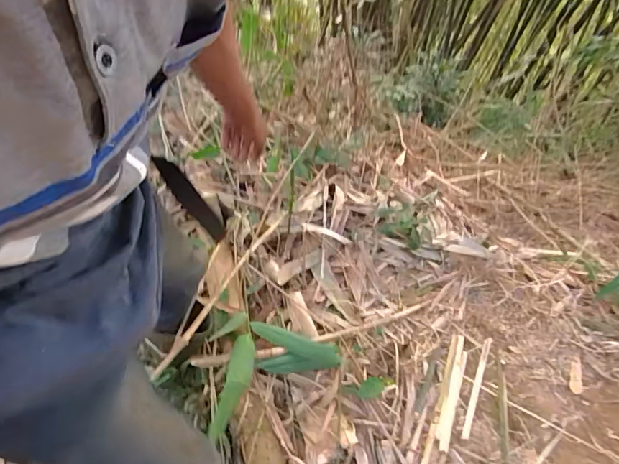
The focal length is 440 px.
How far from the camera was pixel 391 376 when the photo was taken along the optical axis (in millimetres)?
1011

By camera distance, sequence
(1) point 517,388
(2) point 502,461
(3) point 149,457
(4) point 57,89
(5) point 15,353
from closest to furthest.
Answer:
1. (4) point 57,89
2. (5) point 15,353
3. (3) point 149,457
4. (2) point 502,461
5. (1) point 517,388

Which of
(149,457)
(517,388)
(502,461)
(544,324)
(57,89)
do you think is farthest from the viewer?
(544,324)

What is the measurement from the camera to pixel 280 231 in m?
1.238

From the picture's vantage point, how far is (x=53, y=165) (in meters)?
0.199

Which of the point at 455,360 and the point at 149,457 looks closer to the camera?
the point at 149,457

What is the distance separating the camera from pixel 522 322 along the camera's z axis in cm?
120.4

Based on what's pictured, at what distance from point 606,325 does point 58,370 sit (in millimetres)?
1415

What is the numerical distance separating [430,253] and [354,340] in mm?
430

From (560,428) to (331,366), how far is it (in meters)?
0.550

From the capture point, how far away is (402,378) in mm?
1022

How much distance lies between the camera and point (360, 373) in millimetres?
996

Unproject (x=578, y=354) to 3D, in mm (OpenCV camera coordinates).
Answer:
(729, 332, 1156)

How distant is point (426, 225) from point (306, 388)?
0.713m

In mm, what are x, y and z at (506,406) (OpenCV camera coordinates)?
(478, 422, 1041)

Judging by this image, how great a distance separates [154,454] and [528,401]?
0.926 m

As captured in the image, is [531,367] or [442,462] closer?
[442,462]

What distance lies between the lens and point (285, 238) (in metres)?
1.273

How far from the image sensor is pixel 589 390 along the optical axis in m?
1.074

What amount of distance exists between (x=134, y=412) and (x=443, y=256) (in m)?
1.082

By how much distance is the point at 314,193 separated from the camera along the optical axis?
4.427 feet

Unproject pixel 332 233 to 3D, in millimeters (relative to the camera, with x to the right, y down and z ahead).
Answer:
(70, 5, 1295)

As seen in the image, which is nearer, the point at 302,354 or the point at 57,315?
the point at 57,315
